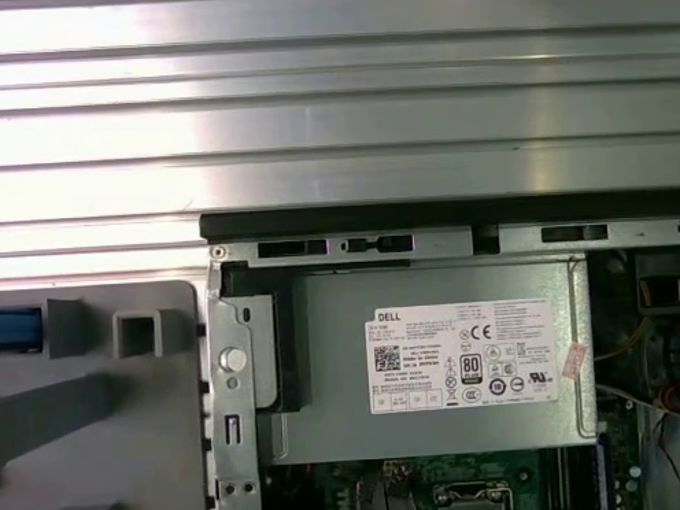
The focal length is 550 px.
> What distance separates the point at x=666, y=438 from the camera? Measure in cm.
35.4 cm
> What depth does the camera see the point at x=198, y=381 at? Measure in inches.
14.5 in
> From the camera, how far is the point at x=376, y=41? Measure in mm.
394 mm
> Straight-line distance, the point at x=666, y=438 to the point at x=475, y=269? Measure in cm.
24.5 cm
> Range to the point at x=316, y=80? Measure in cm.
39.2 cm
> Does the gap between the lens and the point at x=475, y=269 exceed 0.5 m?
No
